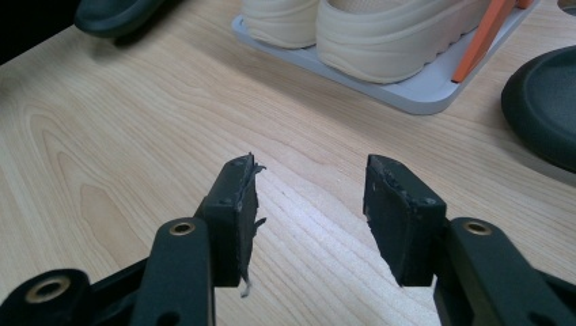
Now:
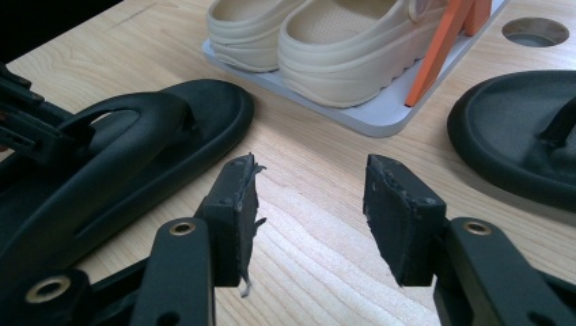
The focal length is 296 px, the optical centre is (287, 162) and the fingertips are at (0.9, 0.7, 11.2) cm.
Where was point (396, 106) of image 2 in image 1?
[441, 82]
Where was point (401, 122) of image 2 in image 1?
[447, 100]
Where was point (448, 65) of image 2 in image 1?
[498, 40]
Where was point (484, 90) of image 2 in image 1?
[544, 63]
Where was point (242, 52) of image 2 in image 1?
[277, 26]
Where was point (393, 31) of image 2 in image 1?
[441, 1]
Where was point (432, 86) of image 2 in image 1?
[481, 62]
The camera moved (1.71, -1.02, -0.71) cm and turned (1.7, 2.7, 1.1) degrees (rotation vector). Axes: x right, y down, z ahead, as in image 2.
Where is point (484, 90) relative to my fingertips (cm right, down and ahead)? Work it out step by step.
Match in image 1: (544, 63)
Lens distortion: small
With the camera's turn undone = (544, 63) rotated by (-1.7, -2.7, -1.1) degrees = (517, 72)
Disparity in x = 517 − 484 = 33 px
Pixels from centre = 517 − 287 = 230 px
Depth = (focal length × move right − pixels from centre × move ahead) / disparity = (296 × 1.71 − 230 × (-0.71)) / 33 = (506.16 − (-163.3)) / 33 = 669.46 / 33 = 20.3 cm
Right of the camera = (x − centre x) × depth / focal length = (484 − 287) × 20.3 / 296 = 13.5 cm
Down from the camera = (y − centre y) × depth / focal length = (90 − 162) × 20.3 / 296 = -4.9 cm
Offset = (right, down, depth) − fingertips = (13.5, -4.9, 20.3) − (0.9, 0.7, 11.2) = (12.6, -5.6, 9.1) cm
Between the fingers? no
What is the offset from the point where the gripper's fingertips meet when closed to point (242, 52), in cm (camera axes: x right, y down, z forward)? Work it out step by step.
Match in image 1: (277, 26)
Lens distortion: small
With the camera's turn undone = (277, 26) rotated by (-1.7, -2.7, -1.1) degrees = (261, 36)
Disparity in x = 261 − 242 = 19 px
Pixels from centre = 261 − 287 = -26 px
Depth = (focal length × move right − pixels from centre × move ahead) / disparity = (296 × 1.71 − (-26) × (-0.71)) / 19 = (506.16 − 18.46) / 19 = 487.7 / 19 = 25.7 cm
Right of the camera = (x − centre x) × depth / focal length = (242 − 287) × 25.7 / 296 = -3.9 cm
Down from the camera = (y − centre y) × depth / focal length = (52 − 162) × 25.7 / 296 = -9.6 cm
Offset = (right, down, depth) − fingertips = (-3.9, -9.6, 25.7) − (0.9, 0.7, 11.2) = (-4.8, -10.3, 14.5) cm
Between the fingers? no
